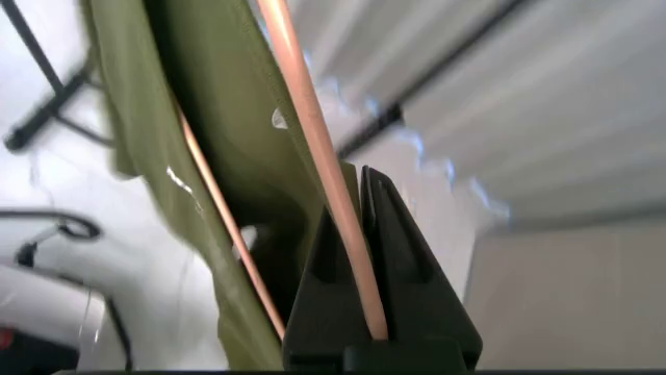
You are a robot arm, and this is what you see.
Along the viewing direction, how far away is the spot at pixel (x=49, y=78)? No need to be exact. 0.89 m
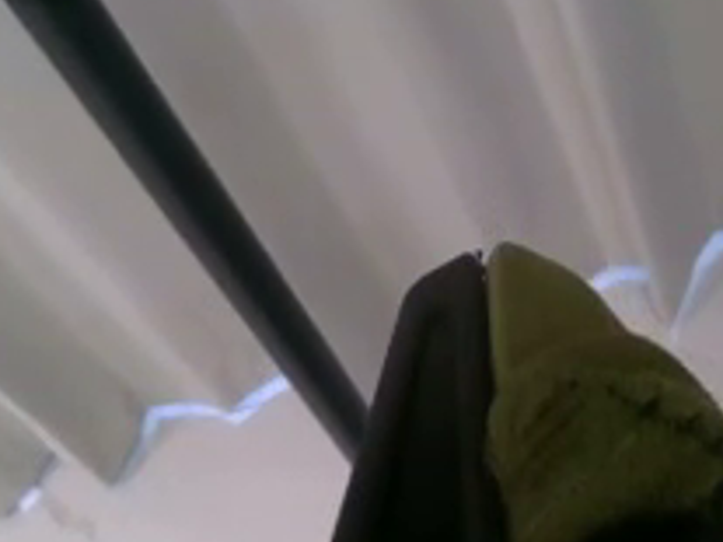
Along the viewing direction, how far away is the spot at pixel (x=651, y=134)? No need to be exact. 1.23 m
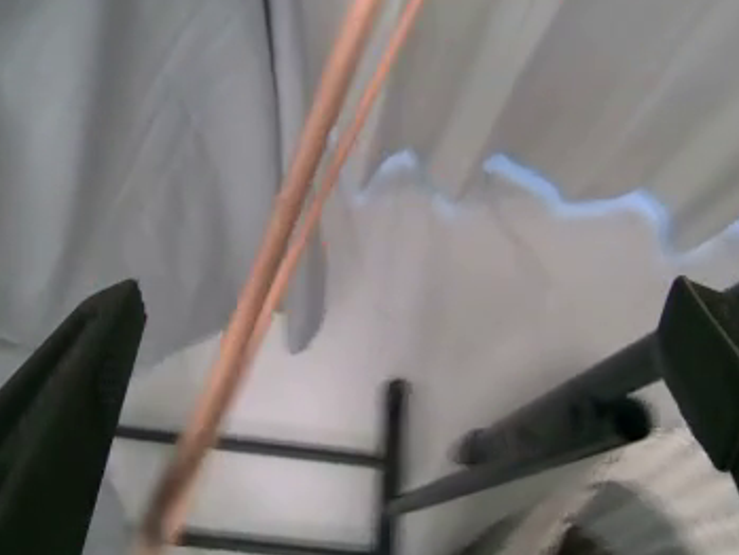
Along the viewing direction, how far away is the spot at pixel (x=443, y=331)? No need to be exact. 1.17 m
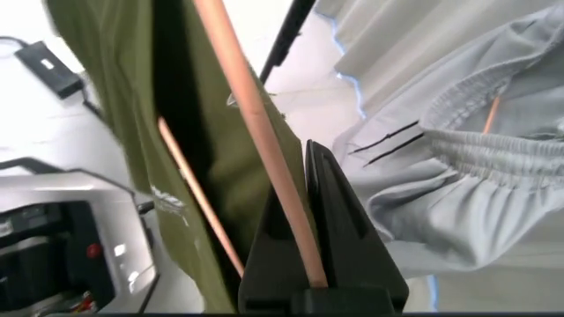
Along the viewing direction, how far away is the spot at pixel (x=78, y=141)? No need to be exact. 1.00 m
